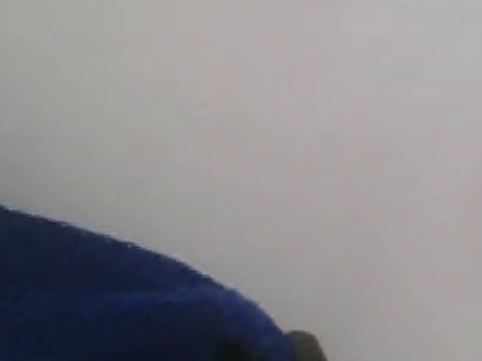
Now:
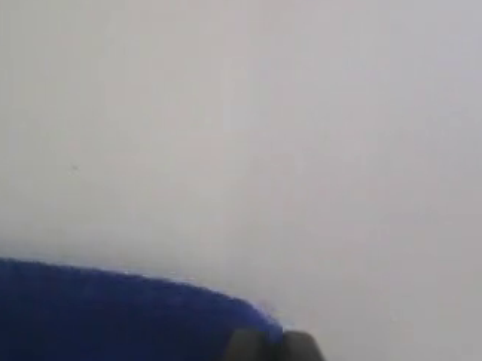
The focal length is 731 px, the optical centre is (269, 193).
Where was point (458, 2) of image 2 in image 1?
out of view
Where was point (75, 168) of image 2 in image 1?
out of view
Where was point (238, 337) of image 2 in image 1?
on the gripper
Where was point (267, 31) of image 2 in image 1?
out of view
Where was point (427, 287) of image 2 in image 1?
out of view
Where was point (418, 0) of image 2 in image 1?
out of view
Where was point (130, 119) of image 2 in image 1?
out of view
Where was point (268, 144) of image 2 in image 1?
out of view
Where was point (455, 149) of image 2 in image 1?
out of view
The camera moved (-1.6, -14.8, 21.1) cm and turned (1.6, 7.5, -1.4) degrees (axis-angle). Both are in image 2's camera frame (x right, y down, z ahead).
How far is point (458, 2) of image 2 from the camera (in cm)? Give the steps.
Same point in image 1: out of view, so can't triangulate
Depth ≈ 20.5 cm
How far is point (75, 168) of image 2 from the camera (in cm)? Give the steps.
Same point in image 1: out of view, so can't triangulate
Depth ≈ 15.0 cm
